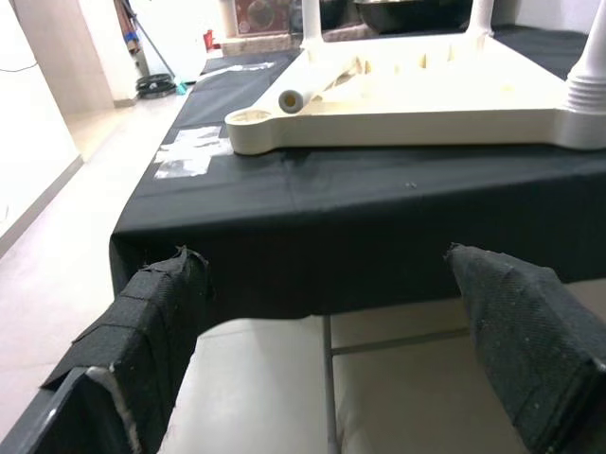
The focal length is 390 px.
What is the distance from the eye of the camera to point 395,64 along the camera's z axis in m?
0.575

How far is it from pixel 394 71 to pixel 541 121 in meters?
0.263

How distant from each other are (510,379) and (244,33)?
1.394 m

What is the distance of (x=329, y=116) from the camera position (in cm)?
39.4

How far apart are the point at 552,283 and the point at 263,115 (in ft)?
1.224

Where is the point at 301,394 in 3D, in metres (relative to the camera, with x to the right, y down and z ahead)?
(-0.015, 0.371, 0.861)

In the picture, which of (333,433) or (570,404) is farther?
(333,433)

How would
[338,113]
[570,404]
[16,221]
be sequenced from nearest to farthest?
1. [570,404]
2. [338,113]
3. [16,221]

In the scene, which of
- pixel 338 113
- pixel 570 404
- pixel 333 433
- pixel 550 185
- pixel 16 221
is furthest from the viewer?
pixel 16 221

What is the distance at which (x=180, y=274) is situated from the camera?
86 millimetres

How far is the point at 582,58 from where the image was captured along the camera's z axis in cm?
34.2

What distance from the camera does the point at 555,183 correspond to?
1.016ft

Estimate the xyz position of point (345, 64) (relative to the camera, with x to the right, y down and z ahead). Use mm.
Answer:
(54, -242, 572)

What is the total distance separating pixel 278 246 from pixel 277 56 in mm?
678

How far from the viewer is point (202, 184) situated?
1.170 feet

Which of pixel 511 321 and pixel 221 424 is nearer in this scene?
pixel 511 321

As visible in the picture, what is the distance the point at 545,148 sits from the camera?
14.17 inches

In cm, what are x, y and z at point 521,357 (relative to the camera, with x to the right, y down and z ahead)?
(4.1, 2.5, 7.4)

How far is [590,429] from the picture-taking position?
6.3cm

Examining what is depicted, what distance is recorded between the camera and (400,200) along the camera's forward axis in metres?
0.304

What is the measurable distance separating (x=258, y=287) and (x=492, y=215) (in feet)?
0.660

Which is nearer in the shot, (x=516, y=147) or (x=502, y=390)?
(x=502, y=390)

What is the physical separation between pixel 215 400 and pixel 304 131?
0.697 meters
